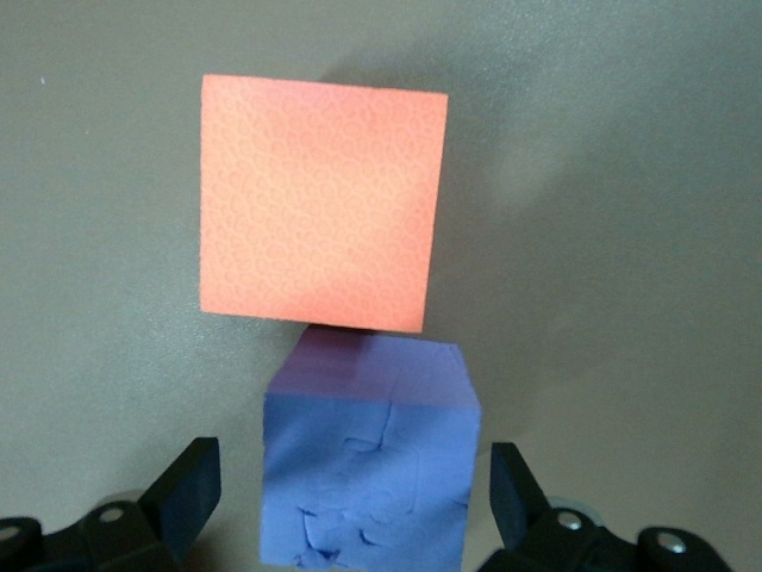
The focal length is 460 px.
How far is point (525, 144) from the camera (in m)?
0.17
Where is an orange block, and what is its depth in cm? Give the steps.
Position in the image: (320, 199)
Edges: (305, 322), (325, 83)
Apparent size = √((325 − 305)² + (322 − 83)²) = 240 px
Actual size ≈ 6.0 cm
Distance = focal length × actual size / apparent size = 460 × 6.0 / 240 = 11.5 cm
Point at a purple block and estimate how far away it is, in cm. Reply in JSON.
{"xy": [368, 459], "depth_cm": 13.2}
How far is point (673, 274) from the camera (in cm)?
17.6
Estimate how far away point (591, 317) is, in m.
0.18
